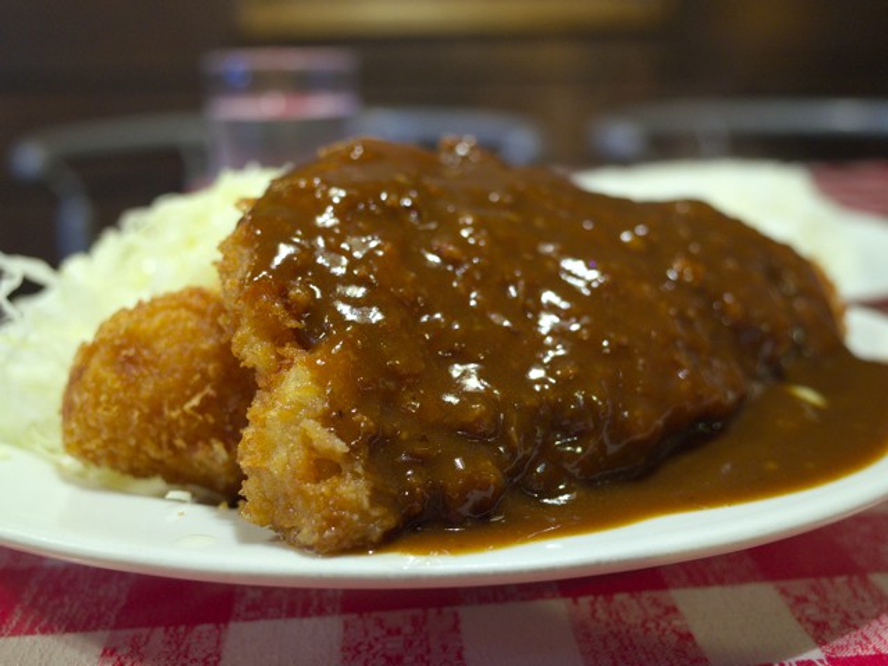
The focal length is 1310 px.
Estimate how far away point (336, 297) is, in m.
0.275
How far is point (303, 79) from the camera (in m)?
0.641
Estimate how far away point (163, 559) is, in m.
0.244
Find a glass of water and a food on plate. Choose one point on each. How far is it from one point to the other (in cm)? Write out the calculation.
Glass of water: at (278, 103), depth: about 62.8 cm
Food on plate: at (490, 336), depth: about 28.2 cm
Difference across the image: about 14.3 cm
Depth difference = 62.8 - 28.2 = 34.6 cm
Straight-line distance = sqrt(difference across the image^2 + depth difference^2) = sqrt(14.3^2 + 34.6^2) = 37.4 cm
